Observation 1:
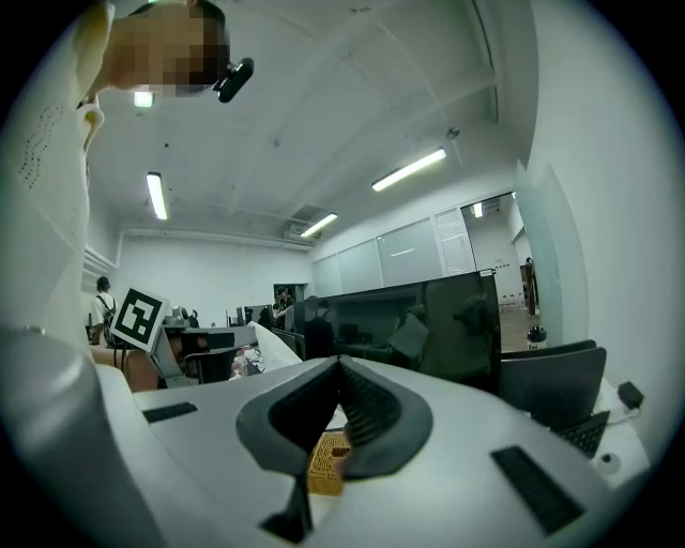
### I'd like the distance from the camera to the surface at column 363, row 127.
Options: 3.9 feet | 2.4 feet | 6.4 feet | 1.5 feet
6.4 feet

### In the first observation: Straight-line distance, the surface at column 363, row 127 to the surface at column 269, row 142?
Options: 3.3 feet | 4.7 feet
4.7 feet

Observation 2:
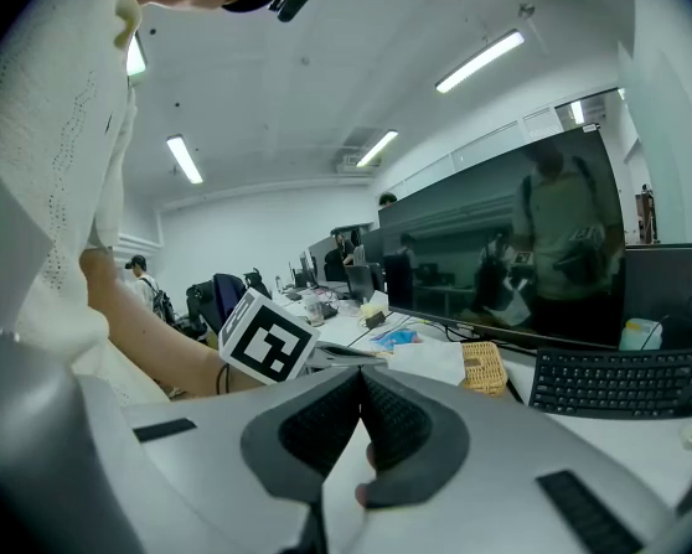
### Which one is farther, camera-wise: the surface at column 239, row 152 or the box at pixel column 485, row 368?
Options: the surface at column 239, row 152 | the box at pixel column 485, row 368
the surface at column 239, row 152

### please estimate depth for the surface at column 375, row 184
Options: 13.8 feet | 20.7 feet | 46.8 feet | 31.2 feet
13.8 feet

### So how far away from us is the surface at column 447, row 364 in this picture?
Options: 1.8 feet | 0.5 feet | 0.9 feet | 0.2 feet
0.9 feet

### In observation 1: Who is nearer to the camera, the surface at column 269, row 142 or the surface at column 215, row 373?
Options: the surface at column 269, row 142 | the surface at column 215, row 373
the surface at column 215, row 373

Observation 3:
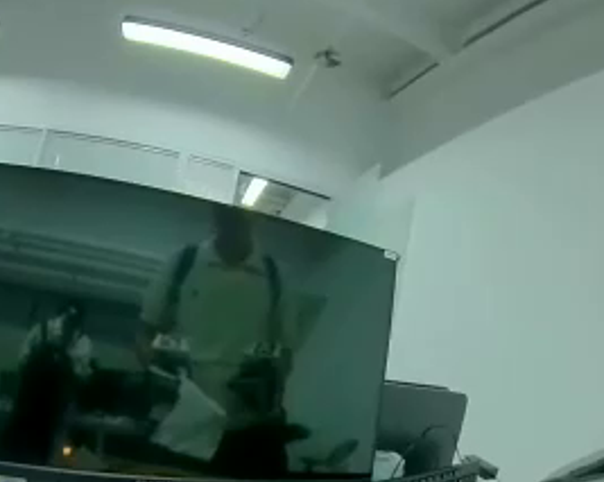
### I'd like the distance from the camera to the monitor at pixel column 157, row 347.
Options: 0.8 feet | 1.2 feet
1.2 feet

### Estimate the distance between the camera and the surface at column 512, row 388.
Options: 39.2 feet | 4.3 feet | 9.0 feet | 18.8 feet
4.3 feet

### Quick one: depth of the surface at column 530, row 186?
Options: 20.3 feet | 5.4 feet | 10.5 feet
5.4 feet

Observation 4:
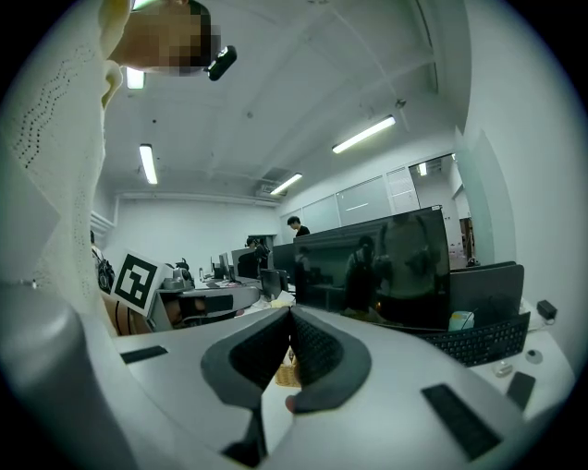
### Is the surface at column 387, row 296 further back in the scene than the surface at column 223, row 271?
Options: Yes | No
No

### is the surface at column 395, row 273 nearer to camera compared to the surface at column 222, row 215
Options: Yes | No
Yes

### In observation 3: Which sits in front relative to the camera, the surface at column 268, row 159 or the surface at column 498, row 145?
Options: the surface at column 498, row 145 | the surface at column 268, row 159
the surface at column 498, row 145

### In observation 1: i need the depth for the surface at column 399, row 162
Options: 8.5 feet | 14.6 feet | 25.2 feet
8.5 feet

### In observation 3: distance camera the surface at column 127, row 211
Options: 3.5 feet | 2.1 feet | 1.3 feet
1.3 feet

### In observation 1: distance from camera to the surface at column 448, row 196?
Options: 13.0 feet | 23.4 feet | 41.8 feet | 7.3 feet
7.3 feet

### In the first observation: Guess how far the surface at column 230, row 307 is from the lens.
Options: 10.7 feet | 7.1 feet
10.7 feet

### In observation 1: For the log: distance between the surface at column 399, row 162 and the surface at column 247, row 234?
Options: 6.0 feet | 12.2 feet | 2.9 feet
12.2 feet

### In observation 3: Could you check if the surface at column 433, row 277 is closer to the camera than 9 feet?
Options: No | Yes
Yes

